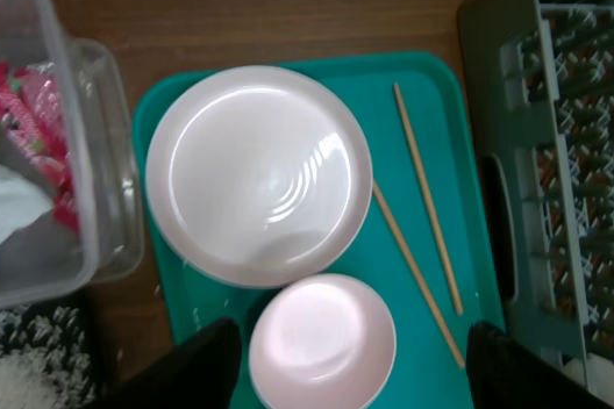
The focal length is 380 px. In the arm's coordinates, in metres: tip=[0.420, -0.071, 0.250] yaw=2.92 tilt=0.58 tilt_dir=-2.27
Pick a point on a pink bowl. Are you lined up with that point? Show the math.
Pink bowl: pixel (321, 343)
Going straight down, the gripper lands at: (272, 253)
Offset right in the picture: about 0.046 m
Offset up in the picture: about -0.083 m
Picture right, in the arm's axes = (cos(yaw), sin(yaw)) = (cos(2.92), sin(2.92)) = (-0.976, 0.220)
Picture up, in the arm's axes = (-sin(yaw), cos(yaw)) = (-0.220, -0.976)
Move = offset right * picture right + offset up * picture up = 0.046 * (-0.976, 0.220) + (-0.083) * (-0.220, -0.976) = (-0.027, 0.091) m
Target = tip + move = (0.420, -0.071) + (-0.027, 0.091) = (0.393, 0.020) m
Distance to move = sqrt((-0.027)^2 + 0.091^2) = 0.095 m
Lined up (within 0.02 m)? 0.095 >= 0.02, so no
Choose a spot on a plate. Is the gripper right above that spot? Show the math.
Plate: pixel (259, 172)
Going straight down, the gripper lands at: (272, 253)
Offset right in the picture: about -0.012 m
Offset up in the picture: about 0.071 m
Picture right, in the arm's axes = (cos(yaw), sin(yaw)) = (cos(2.92), sin(2.92)) = (-0.976, 0.220)
Picture up, in the arm's axes = (-sin(yaw), cos(yaw)) = (-0.220, -0.976)
Move = offset right * picture right + offset up * picture up = -0.012 * (-0.976, 0.220) + 0.071 * (-0.220, -0.976) = (-0.004, -0.072) m
Target = tip + move = (0.420, -0.071) + (-0.004, -0.072) = (0.416, -0.143) m
Distance to move = sqrt((-0.004)^2 + (-0.072)^2) = 0.072 m
Lined up (within 0.02 m)? 0.072 >= 0.02, so no
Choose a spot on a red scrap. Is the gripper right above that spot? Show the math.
Red scrap: pixel (30, 102)
Going straight down, the gripper lands at: (272, 253)
Offset right in the picture: about -0.175 m
Offset up in the picture: about 0.110 m
Picture right, in the arm's axes = (cos(yaw), sin(yaw)) = (cos(2.92), sin(2.92)) = (-0.976, 0.220)
Picture up, in the arm's axes = (-sin(yaw), cos(yaw)) = (-0.220, -0.976)
Move = offset right * picture right + offset up * picture up = -0.175 * (-0.976, 0.220) + 0.110 * (-0.220, -0.976) = (0.147, -0.146) m
Target = tip + move = (0.420, -0.071) + (0.147, -0.146) = (0.567, -0.217) m
Distance to move = sqrt(0.147^2 + (-0.146)^2) = 0.207 m
Lined up (within 0.02 m)? 0.207 >= 0.02, so no
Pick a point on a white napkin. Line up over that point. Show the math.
White napkin: pixel (6, 207)
Going straight down, the gripper lands at: (272, 253)
Offset right in the picture: about -0.188 m
Offset up in the picture: about 0.035 m
Picture right, in the arm's axes = (cos(yaw), sin(yaw)) = (cos(2.92), sin(2.92)) = (-0.976, 0.220)
Picture up, in the arm's axes = (-sin(yaw), cos(yaw)) = (-0.220, -0.976)
Move = offset right * picture right + offset up * picture up = -0.188 * (-0.976, 0.220) + 0.035 * (-0.220, -0.976) = (0.176, -0.076) m
Target = tip + move = (0.420, -0.071) + (0.176, -0.076) = (0.596, -0.147) m
Distance to move = sqrt(0.176^2 + (-0.076)^2) = 0.192 m
Lined up before moving (within 0.02 m)? 0.192 >= 0.02, so no
